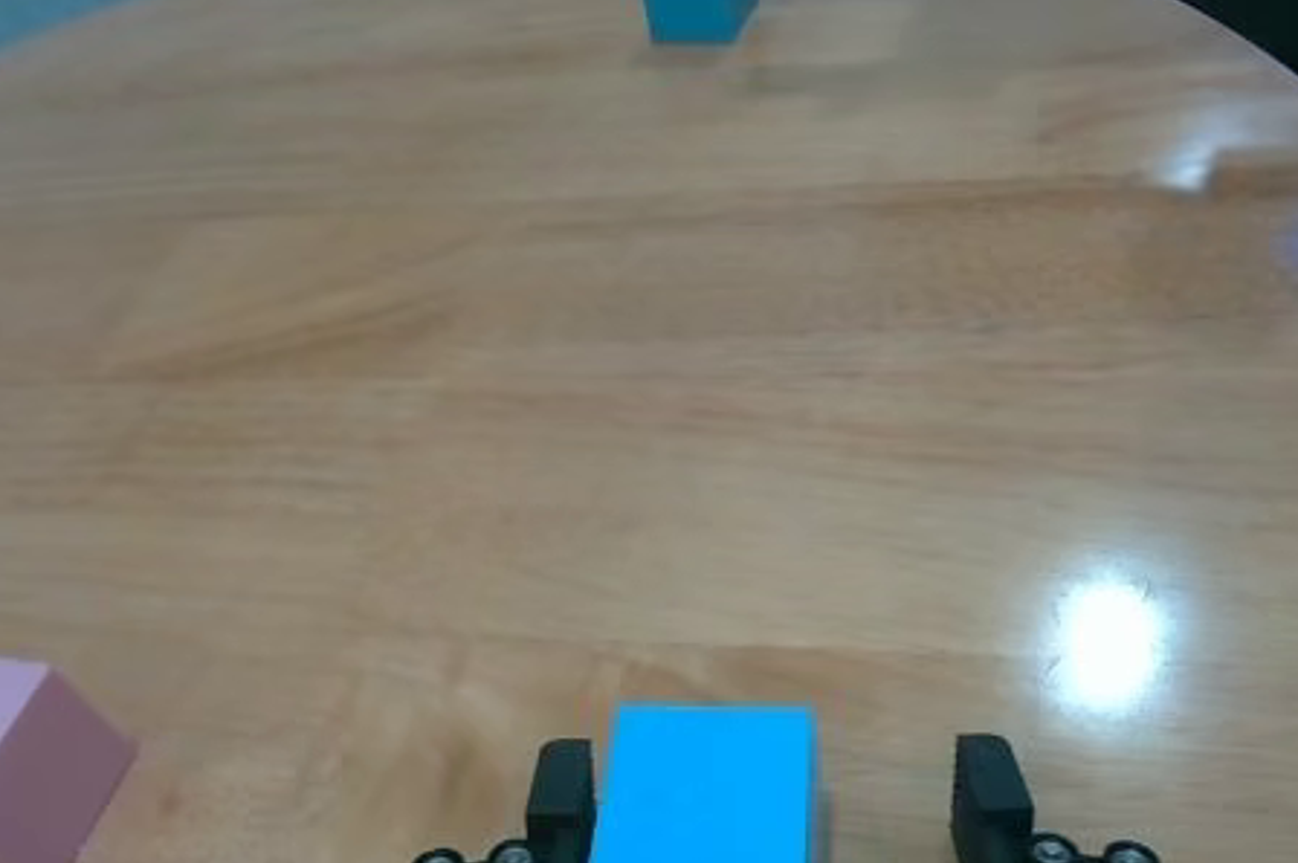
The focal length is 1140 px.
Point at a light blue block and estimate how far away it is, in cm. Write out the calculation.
Pixel: (705, 838)
Edges: (589, 842), (818, 842)
Span in the image = 818 - 589 = 229 px
True span: about 3.1 cm
Distance from the camera = focal length * true span / span in the image = 1140 * 3.1 / 229 = 15.4 cm
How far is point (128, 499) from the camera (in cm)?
27.1
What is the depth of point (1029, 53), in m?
0.345
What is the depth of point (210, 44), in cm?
45.1
